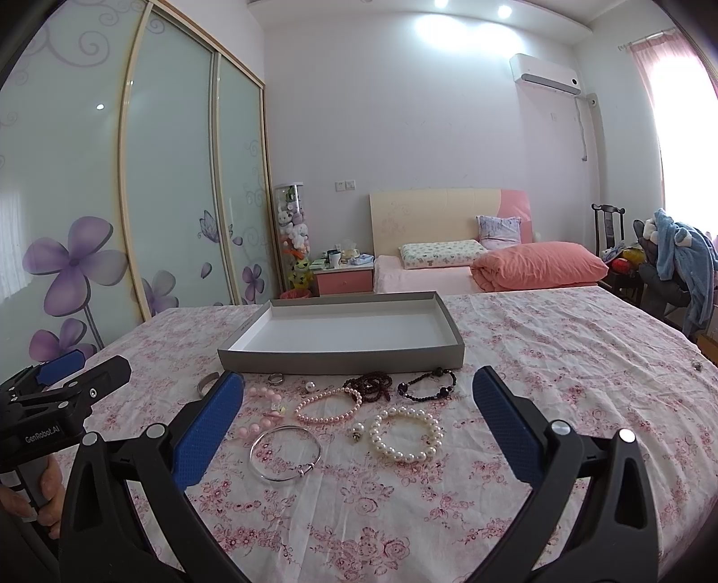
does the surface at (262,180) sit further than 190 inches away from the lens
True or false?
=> False
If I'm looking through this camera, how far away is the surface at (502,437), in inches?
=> 3.0 inches
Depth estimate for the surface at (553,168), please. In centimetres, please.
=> 203.9 centimetres
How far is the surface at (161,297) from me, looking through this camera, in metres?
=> 1.031 metres
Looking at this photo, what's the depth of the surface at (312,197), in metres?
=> 2.325 metres
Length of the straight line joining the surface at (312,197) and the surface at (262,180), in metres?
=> 0.472 metres
